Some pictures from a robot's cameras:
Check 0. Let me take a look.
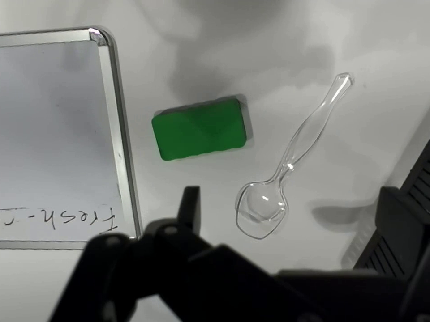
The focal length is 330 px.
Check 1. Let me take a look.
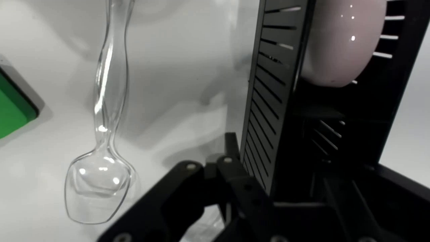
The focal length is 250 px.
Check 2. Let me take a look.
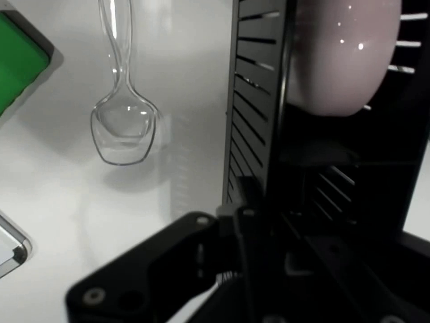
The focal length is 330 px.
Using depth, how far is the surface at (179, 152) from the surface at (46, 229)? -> 16.4 centimetres
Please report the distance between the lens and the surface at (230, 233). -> 12.3 centimetres
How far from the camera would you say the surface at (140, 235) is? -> 35.8 centimetres
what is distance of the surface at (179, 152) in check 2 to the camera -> 32.8 centimetres
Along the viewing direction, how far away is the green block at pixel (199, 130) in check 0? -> 37.8 centimetres
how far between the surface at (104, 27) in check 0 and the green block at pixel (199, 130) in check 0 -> 16.0 centimetres
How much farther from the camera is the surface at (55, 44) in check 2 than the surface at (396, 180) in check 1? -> 16.1 centimetres
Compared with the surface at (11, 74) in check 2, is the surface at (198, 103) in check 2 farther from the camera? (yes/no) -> yes
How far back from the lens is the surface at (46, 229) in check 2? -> 33.5 centimetres
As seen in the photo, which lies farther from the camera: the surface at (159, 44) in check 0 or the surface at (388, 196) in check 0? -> the surface at (159, 44) in check 0
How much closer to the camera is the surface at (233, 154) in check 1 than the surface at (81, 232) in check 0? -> 32.0 centimetres
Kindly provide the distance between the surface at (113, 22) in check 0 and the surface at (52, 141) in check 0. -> 16.8 centimetres
